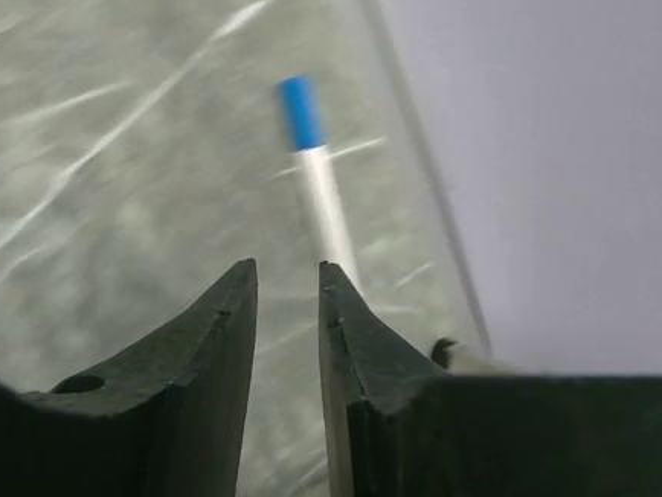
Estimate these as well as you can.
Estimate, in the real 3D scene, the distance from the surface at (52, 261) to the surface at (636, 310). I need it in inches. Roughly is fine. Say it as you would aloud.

eleven inches

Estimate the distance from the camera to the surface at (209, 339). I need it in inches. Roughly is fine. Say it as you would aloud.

four inches

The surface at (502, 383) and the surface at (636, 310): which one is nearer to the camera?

the surface at (502, 383)

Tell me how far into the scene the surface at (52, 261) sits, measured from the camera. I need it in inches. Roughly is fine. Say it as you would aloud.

eight inches

